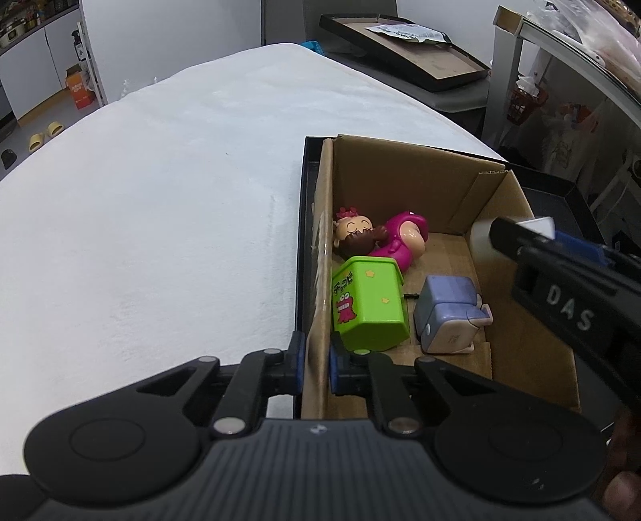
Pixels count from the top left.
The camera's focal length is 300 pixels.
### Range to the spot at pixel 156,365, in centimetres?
18.7 cm.

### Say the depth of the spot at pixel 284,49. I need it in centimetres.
Looks like 50.5 cm.

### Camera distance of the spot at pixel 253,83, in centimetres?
41.3 cm or so.

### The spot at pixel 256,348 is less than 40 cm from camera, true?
yes

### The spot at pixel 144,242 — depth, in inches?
Maybe 9.5 in.

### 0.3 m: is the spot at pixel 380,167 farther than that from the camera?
no

